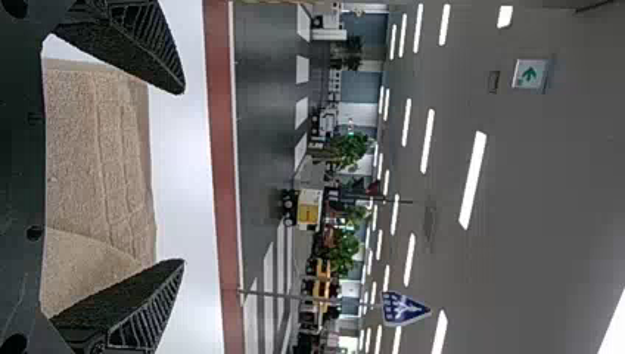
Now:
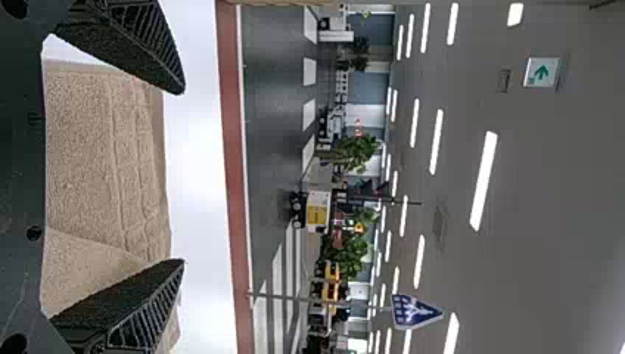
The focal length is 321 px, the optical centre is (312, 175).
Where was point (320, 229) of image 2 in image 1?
[312, 227]
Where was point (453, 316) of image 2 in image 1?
[441, 315]
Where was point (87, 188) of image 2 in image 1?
[71, 181]
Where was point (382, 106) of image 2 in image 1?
[375, 106]
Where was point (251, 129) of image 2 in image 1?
[242, 126]
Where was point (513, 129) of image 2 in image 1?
[503, 129]
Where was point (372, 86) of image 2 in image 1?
[365, 85]
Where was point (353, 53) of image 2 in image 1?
[346, 52]
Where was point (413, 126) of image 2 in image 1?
[405, 125]
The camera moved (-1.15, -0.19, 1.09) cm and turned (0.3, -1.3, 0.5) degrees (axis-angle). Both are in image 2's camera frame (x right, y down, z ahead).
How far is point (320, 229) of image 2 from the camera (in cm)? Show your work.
Same point in image 1: (312, 227)
Lens distortion: small
With the camera's turn undone = (312, 227) rotated by (-0.3, 1.3, -0.5) degrees = (320, 229)
Disparity in x = 320 - 320 = 0 px, too small to triangulate
Estimated depth ≈ 586.2 cm
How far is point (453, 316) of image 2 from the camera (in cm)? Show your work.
Same point in image 1: (441, 315)
Lens distortion: small
With the camera's turn undone = (441, 315) rotated by (-0.3, 1.3, -0.5) degrees = (451, 317)
Disparity in x = 451 - 453 = -2 px, too small to triangulate
Estimated depth ≈ 467.9 cm
